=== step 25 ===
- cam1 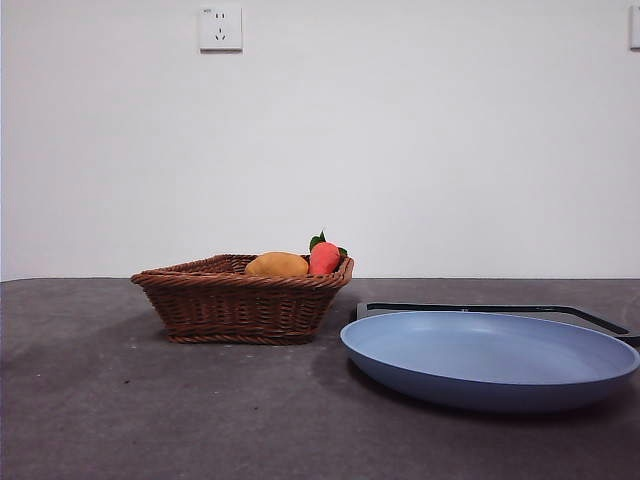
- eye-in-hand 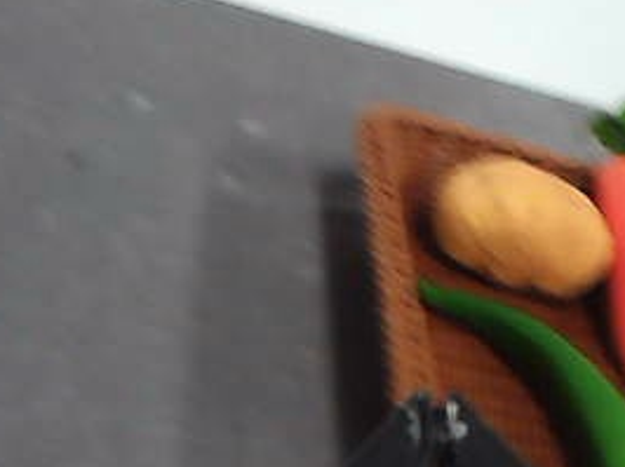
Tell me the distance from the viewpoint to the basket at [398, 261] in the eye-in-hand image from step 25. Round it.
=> 17 in
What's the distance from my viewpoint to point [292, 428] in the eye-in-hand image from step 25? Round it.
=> 16 in
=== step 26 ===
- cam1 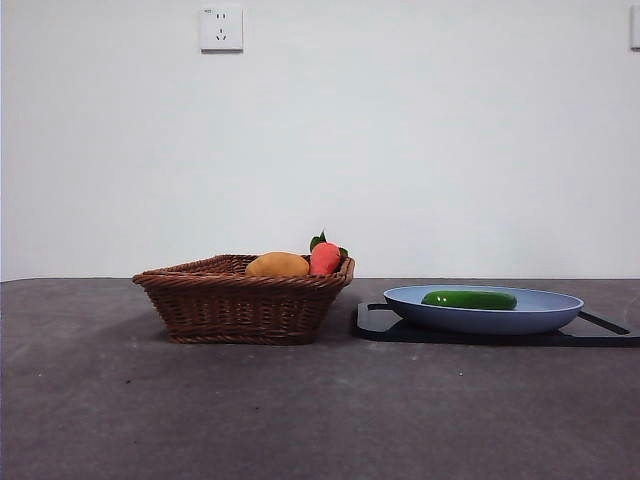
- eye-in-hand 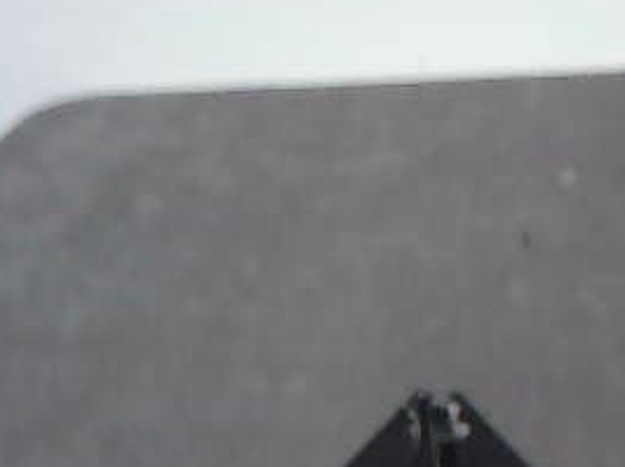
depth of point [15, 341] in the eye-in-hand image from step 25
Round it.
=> 16 in
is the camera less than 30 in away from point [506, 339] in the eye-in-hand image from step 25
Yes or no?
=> yes
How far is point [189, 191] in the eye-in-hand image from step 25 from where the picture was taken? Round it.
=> 21 in
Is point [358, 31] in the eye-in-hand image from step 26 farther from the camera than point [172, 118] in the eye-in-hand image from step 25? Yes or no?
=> yes
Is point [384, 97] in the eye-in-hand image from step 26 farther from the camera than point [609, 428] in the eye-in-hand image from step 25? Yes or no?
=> yes
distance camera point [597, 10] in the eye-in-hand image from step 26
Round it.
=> 29 in
